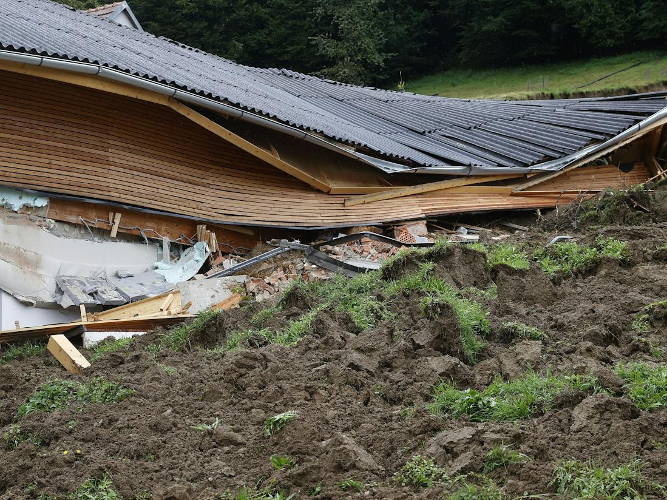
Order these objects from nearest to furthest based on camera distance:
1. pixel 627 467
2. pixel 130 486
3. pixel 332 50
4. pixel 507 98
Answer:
pixel 627 467
pixel 130 486
pixel 507 98
pixel 332 50

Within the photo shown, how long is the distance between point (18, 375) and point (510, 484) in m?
5.75

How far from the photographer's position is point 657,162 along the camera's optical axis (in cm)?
1783

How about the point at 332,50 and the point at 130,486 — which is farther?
the point at 332,50

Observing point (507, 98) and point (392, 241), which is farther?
point (507, 98)

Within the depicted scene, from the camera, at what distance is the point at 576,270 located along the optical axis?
327 inches

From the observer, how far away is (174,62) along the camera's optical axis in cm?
1442

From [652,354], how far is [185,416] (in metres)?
3.33

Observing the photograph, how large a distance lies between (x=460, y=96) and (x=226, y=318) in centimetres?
2682

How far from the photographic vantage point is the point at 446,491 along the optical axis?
4.34 m

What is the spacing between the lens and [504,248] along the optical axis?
9.37 meters

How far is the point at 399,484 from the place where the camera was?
4.61 metres

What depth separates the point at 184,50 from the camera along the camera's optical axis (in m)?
17.4

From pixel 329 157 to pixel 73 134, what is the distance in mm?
4447

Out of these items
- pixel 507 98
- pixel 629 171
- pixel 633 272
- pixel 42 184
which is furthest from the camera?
pixel 507 98

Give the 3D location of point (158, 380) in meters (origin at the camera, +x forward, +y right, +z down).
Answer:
(7.02, -1.45, 1.08)

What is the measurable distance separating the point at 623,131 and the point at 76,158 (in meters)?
10.3

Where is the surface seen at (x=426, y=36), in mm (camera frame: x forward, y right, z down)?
(42098, 4580, -10536)

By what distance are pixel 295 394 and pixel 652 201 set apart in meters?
8.12

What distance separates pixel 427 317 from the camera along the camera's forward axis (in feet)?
23.0

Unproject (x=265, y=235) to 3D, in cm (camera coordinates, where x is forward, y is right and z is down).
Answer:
(1344, -108, -23)

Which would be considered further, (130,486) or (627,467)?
(130,486)

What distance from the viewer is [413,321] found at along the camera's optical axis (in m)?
7.20
